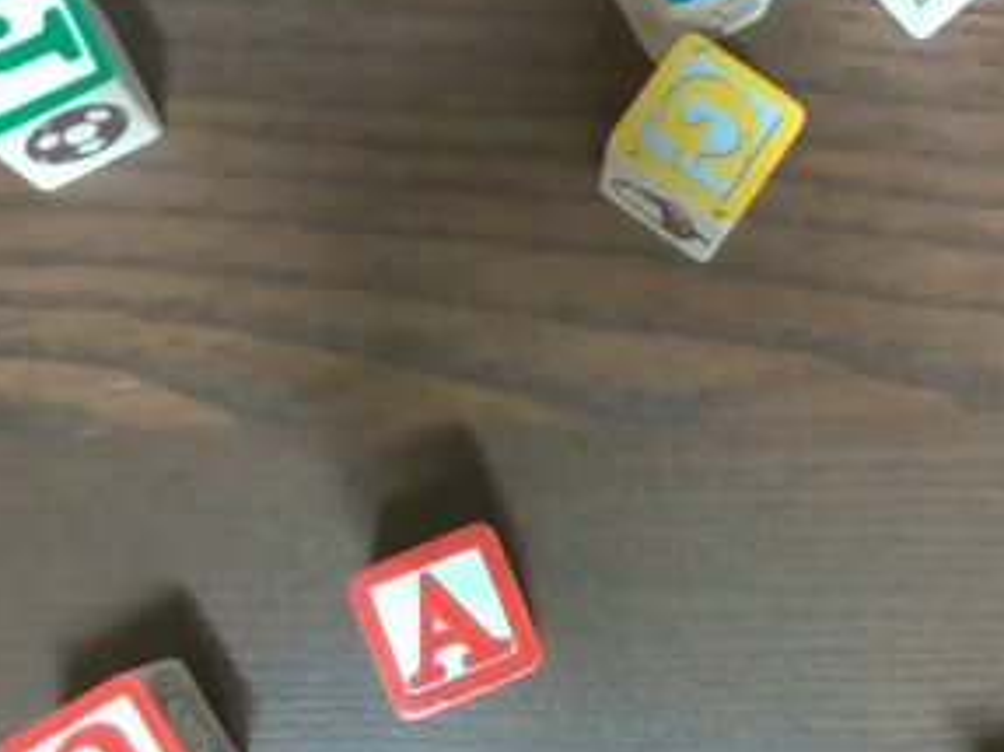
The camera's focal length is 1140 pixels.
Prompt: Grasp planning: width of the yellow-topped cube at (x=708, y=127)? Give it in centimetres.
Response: roughly 3.0 cm

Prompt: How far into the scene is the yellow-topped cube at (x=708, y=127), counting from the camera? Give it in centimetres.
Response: roughly 22.6 cm

